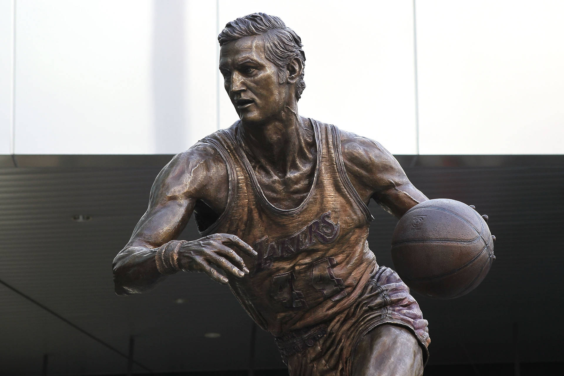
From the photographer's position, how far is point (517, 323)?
1961 cm

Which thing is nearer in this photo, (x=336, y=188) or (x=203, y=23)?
(x=336, y=188)

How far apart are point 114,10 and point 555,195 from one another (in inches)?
258

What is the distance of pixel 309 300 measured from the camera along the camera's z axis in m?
4.86

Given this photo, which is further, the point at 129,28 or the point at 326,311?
the point at 129,28

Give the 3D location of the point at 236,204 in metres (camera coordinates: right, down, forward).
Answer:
(-0.23, 0.08, 4.71)

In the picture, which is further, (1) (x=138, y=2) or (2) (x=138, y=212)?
(2) (x=138, y=212)

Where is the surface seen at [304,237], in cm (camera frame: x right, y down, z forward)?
(11, 25, 475)

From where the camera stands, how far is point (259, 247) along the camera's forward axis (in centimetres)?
475

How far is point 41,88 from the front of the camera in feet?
31.8

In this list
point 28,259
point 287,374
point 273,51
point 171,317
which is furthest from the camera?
point 287,374

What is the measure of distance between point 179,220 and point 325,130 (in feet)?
3.11

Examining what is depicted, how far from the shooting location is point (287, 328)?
197 inches

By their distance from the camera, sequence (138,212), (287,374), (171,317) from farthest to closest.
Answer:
(287,374) → (171,317) → (138,212)

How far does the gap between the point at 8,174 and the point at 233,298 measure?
697cm

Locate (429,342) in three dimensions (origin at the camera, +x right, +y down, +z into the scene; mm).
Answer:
(738, 772, 4750)

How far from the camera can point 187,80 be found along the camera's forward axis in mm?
9812

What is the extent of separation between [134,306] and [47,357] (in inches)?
223

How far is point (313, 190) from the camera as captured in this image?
15.6 feet

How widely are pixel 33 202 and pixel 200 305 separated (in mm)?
6077

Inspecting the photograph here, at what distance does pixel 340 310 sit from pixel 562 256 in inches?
460

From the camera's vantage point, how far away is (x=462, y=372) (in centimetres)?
2216

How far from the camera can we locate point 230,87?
4.53m
